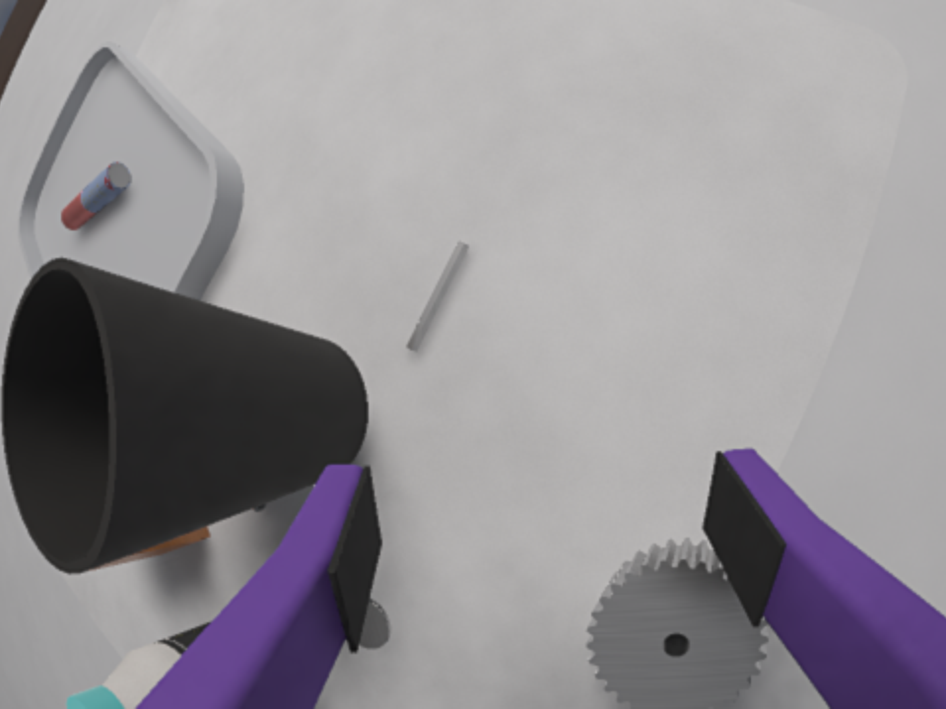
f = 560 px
fingers closest to the tray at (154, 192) or the cup = the cup
pre-approach TCP alignment for the battery = left by 0.245m, up by 0.060m
wrist-cam vertical offset from the gripper axis to the driver bit = up by 0.016m
fingertip proximity the gear or the coin = the gear
the point at (24, 333) offset from gripper (L/R) = left by 0.151m
the driver bit L-R distance from jaws = left by 0.028m
